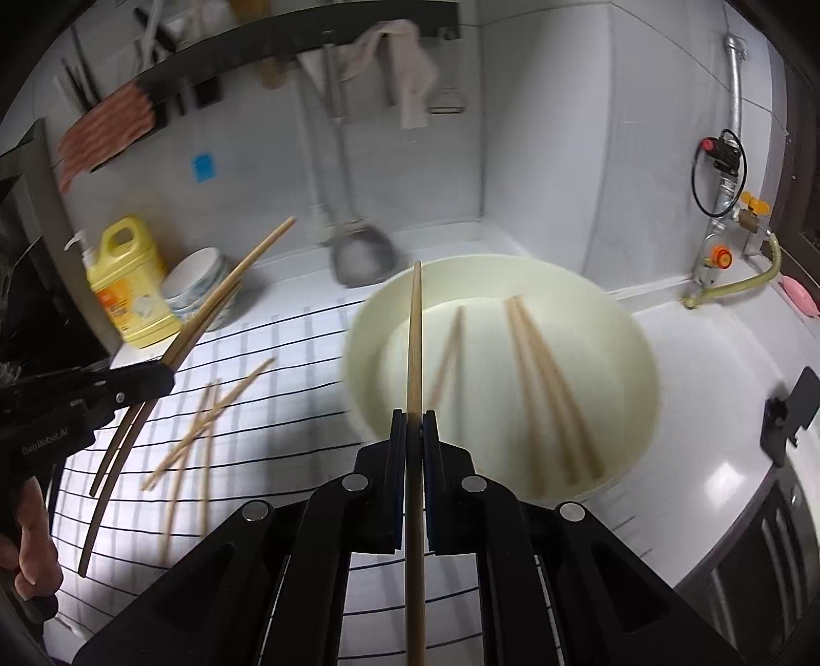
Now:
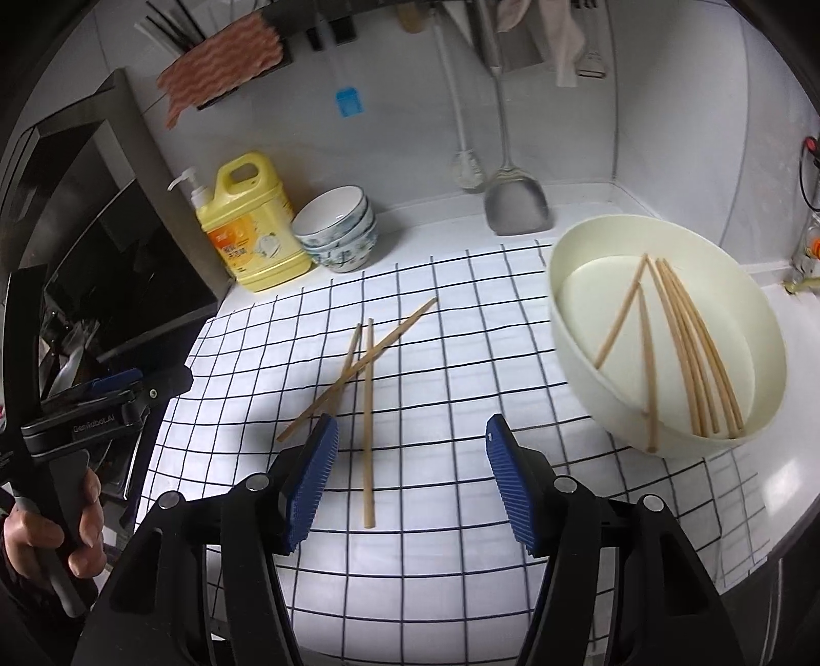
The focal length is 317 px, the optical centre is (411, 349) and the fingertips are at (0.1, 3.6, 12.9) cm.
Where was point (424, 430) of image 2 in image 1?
[248, 484]
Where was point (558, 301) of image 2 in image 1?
[377, 356]
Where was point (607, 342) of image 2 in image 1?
[431, 395]
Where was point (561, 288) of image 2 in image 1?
[382, 342]
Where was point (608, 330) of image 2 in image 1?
[429, 383]
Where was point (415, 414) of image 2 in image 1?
[243, 469]
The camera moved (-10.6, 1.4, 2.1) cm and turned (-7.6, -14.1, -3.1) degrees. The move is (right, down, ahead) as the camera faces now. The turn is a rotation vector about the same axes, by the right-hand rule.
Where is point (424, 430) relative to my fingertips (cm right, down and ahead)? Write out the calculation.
Match in image 1: (248, 484)
Lens distortion: too large to triangulate
Depth ≈ 28.2 cm
Right of the camera ≈ 1.2 cm
Down from the camera ≈ 7.4 cm
Offset = (right, down, depth) - fingertips = (1.2, 7.4, 28.2) - (0.1, 3.6, 12.9) = (1.1, 3.8, 15.3) cm
Between the fingers? no
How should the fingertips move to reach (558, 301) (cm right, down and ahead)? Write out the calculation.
Match in image 1: (377, 356)
Lens distortion: too large to triangulate
Depth ≈ 30.6 cm
Right of the camera ≈ 15.6 cm
Down from the camera ≈ -5.1 cm
Offset = (right, down, depth) - fingertips = (15.6, -5.1, 30.6) - (0.1, 3.6, 12.9) = (15.5, -8.7, 17.7) cm
Between the fingers? no
